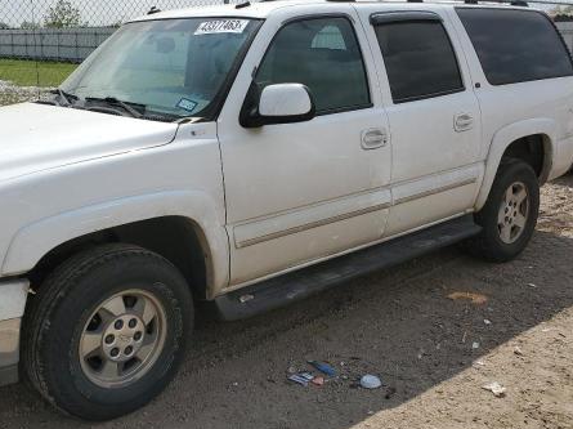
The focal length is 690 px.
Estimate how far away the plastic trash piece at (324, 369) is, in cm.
385.0
